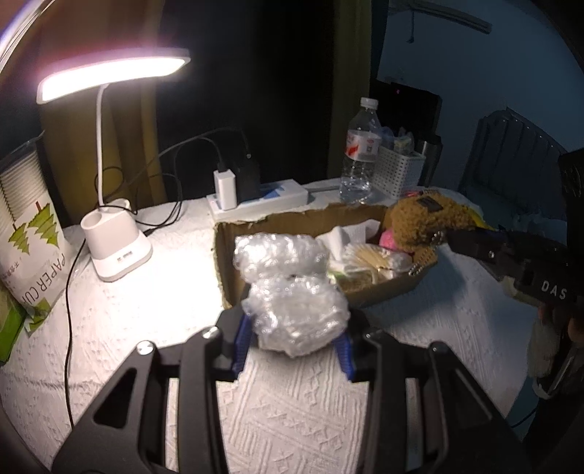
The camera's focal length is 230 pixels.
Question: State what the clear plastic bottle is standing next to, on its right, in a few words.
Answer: a grey mesh-like basket

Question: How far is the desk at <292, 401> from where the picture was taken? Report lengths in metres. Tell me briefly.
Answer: The camera sees the desk at <292, 401> at a depth of 0.166 meters.

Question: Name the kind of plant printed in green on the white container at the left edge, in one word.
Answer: Trees

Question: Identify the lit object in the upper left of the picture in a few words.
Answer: a white desk lamp

